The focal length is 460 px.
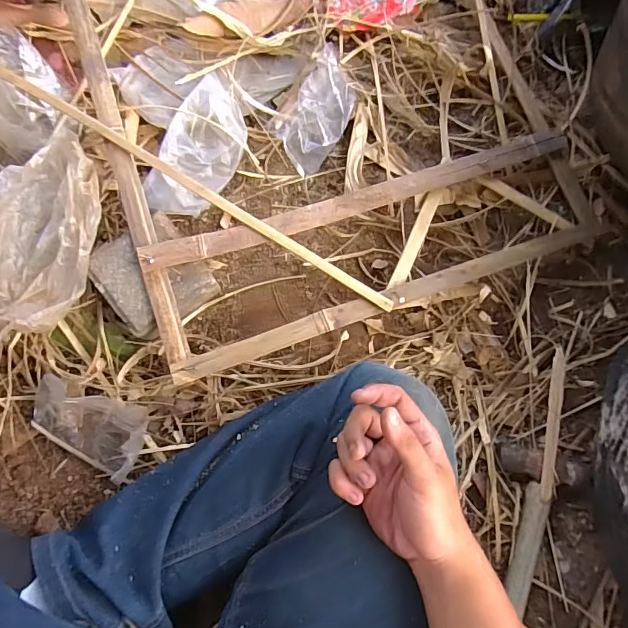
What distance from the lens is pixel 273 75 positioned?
0.581m

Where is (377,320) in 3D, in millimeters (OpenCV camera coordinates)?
(73, 8, 535)

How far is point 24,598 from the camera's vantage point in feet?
1.392

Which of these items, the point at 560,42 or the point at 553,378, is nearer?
the point at 553,378

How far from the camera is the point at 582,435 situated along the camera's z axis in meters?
0.549

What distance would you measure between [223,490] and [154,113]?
16.66 inches

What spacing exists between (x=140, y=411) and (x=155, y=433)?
0.105 feet

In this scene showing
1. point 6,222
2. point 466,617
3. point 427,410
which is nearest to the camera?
point 466,617

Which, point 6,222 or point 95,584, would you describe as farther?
point 6,222

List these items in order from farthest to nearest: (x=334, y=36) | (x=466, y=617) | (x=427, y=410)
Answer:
(x=334, y=36), (x=427, y=410), (x=466, y=617)

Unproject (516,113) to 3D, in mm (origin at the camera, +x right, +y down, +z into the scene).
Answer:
(260, -257, 596)

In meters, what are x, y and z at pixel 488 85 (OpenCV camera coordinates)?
(0.222, -0.291, 0.590)

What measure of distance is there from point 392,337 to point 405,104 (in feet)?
0.956

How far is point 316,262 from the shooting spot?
1.571 ft

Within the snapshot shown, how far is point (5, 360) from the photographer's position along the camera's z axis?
1.634ft

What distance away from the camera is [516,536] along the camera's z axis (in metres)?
0.512

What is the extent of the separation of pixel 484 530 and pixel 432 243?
33.0 cm

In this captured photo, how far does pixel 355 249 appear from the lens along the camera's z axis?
0.545 m

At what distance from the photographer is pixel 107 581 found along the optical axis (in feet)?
1.383

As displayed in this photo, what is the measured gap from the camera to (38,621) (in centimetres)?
40.2

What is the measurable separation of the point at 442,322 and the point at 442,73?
31.9 cm

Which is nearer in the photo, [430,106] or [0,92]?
[0,92]

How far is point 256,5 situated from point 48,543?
0.649 meters
